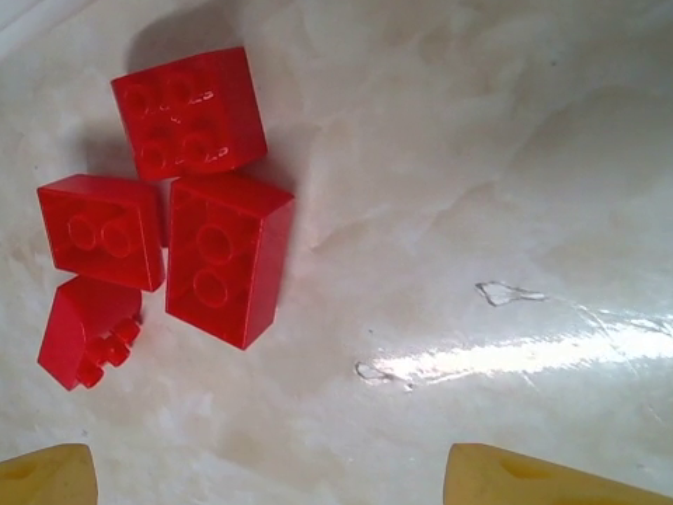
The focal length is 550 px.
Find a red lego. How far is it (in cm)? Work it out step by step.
Pixel: (189, 112)
Edge pixels: (126, 132), (255, 103)
Apparent size = sqrt((255 - 126)^2 + (132 - 103)^2) = 132 px
True size: about 4.0 cm
Depth = focal length * true size / apparent size = 550 * 4.0 / 132 = 16.7 cm
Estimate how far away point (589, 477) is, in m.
0.076
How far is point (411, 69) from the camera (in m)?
0.138
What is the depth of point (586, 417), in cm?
15.1
